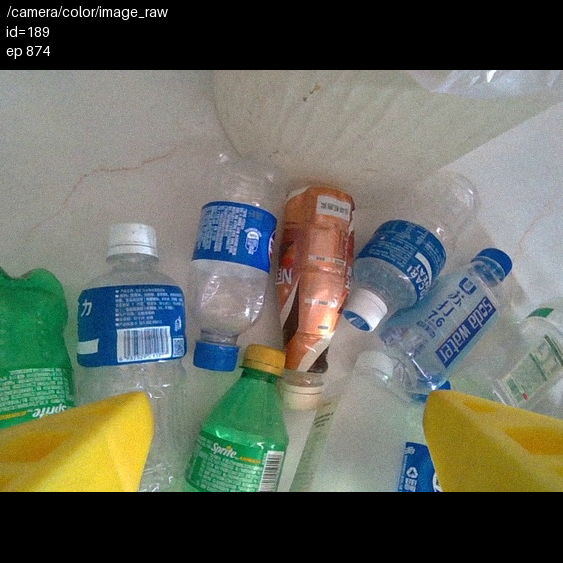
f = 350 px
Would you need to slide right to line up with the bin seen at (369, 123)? yes
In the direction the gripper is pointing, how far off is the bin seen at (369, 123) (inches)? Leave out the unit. 5.5
